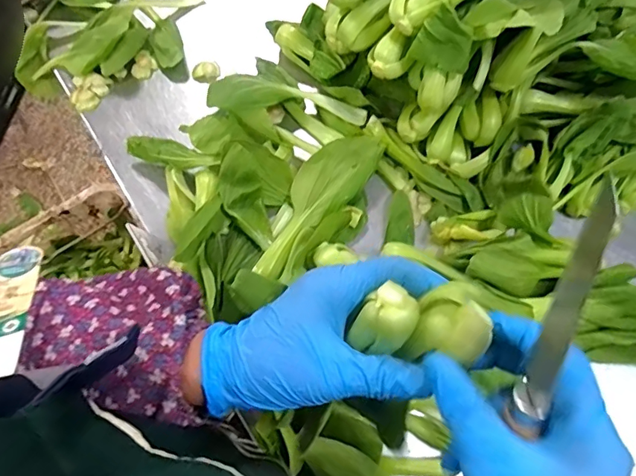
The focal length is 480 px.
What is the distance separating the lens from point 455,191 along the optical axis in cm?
51.0

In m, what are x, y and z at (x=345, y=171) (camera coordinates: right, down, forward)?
(0.030, -0.072, 0.520)

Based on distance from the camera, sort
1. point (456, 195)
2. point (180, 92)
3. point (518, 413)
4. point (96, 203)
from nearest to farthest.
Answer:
point (518, 413) → point (456, 195) → point (180, 92) → point (96, 203)

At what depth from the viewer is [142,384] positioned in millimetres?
245

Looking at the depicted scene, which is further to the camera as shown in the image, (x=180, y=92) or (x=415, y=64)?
(x=180, y=92)

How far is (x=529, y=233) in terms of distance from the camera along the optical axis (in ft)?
1.525

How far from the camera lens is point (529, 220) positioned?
18.25 inches

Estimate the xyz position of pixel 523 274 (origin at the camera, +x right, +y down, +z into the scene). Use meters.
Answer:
(0.198, 0.035, 0.463)

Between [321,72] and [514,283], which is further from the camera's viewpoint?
[321,72]

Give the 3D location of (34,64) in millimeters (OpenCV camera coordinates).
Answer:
(-351, -215, 595)

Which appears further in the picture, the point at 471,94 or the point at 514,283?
the point at 471,94

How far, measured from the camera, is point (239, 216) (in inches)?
18.95

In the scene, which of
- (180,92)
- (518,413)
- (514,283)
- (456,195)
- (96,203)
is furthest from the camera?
(96,203)

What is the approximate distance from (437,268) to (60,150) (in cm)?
154.9

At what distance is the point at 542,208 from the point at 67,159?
1.577m

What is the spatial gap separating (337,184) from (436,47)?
0.164 m

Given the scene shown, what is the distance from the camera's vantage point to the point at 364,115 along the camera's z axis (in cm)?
55.6

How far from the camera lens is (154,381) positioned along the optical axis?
0.245 metres

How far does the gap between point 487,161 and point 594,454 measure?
354mm

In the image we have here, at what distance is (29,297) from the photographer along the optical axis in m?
0.277

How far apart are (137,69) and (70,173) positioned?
1.165 meters

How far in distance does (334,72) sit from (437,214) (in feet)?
0.656

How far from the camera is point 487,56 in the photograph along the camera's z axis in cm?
46.4
